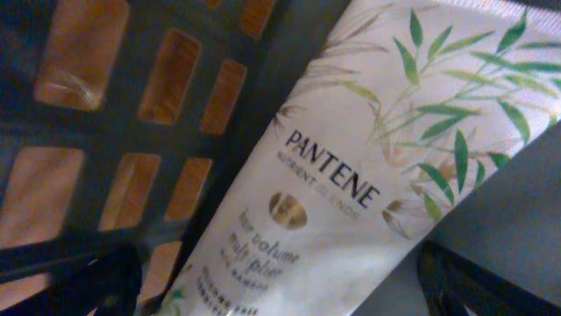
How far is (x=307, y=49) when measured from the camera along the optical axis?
0.328 feet

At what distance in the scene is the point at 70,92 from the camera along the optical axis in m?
0.069

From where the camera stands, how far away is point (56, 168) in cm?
7.3

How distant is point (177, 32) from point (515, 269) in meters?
0.120

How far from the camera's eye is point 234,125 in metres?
0.105

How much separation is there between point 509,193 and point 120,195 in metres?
0.117

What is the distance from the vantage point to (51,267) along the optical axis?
8.0 cm

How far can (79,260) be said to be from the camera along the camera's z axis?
0.084 meters

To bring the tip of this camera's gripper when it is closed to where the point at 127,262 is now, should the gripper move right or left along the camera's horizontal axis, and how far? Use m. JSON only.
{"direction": "left", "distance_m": 0.047}

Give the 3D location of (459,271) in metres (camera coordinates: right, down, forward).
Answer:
(0.047, 0.030, 0.075)

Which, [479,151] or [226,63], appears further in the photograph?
[226,63]

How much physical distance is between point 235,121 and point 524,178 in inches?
3.66

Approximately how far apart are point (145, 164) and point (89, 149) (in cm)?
1.6

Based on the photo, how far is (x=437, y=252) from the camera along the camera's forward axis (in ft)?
0.283

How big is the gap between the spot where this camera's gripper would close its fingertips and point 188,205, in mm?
38

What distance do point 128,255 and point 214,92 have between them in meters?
0.058

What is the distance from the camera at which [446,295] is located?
0.259 ft

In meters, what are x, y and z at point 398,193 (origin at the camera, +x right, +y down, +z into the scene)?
(0.031, 0.009, 0.075)

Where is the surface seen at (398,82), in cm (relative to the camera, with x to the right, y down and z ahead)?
(3.1, -2.0, 7.5)

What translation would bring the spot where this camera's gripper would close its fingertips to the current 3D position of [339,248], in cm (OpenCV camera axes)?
(1.7, -0.8, -1.5)

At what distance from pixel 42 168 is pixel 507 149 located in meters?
0.118

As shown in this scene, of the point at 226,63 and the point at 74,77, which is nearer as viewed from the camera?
the point at 74,77

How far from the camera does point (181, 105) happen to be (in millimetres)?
89
